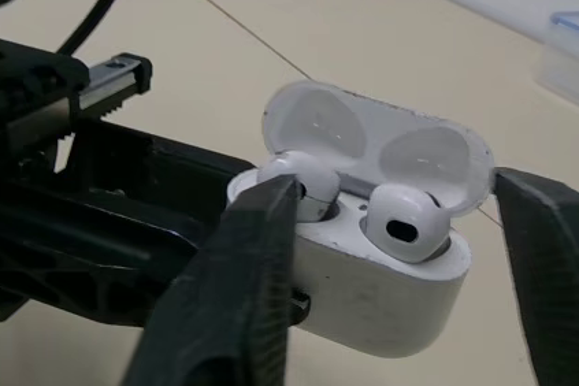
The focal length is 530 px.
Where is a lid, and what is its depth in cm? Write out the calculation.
Location: (377, 141)
Edge pixels: (265, 116), (489, 184)
Size in pixels = √((489 − 265)² + (184 − 116)²) = 234 px
Actual size ≈ 5.1 cm
Depth = focal length × actual size ÷ size in pixels = 530 × 5.1 ÷ 234 = 11.6 cm
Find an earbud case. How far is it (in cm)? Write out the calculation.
Location: (383, 305)
Edge pixels: (323, 336), (392, 105)
Size in pixels = √((392 − 323)² + (336 − 105)²) = 241 px
Actual size ≈ 5.0 cm
Depth = focal length × actual size ÷ size in pixels = 530 × 5.0 ÷ 241 = 11.0 cm
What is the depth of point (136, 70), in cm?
16.6
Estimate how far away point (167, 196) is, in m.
0.137
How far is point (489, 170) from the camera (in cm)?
10.3
